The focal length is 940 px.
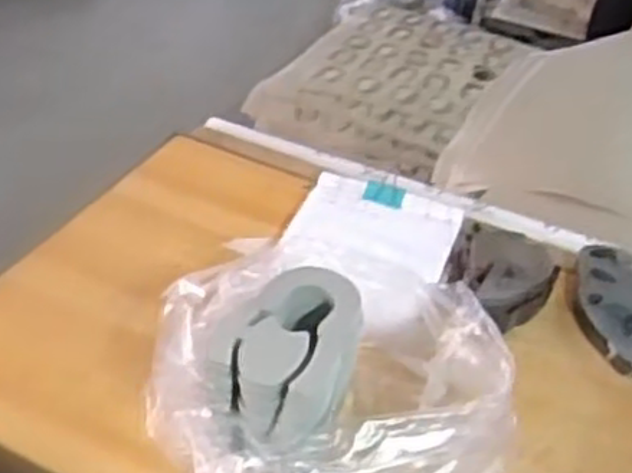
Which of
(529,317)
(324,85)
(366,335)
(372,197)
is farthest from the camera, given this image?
(324,85)

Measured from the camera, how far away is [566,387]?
1.06 m

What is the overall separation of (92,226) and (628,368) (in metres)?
0.64

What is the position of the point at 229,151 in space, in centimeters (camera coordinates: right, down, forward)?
(-12.5, -12.3, 135.8)

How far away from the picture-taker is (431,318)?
38.13 inches

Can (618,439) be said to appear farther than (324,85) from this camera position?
No

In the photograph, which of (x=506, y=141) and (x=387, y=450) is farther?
(x=506, y=141)

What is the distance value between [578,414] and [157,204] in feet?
1.87

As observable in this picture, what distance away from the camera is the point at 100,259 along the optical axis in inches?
43.21

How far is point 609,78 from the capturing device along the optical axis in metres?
2.07

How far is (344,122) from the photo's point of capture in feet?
9.22

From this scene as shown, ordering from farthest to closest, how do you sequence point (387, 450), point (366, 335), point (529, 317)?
point (529, 317), point (366, 335), point (387, 450)

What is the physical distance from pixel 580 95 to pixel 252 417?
1370 mm

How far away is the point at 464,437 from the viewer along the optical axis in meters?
0.83

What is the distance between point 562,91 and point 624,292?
866 mm

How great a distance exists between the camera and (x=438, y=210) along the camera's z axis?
1279mm

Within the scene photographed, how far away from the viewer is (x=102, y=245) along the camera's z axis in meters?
1.12

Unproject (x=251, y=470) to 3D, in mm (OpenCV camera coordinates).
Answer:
(-56, 204, 815)

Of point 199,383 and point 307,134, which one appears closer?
point 199,383

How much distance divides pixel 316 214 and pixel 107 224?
10.46 inches

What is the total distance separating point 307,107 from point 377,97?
0.713 ft

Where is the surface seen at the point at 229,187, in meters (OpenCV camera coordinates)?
(-0.118, -0.067, 1.286)

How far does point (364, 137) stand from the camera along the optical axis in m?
2.78
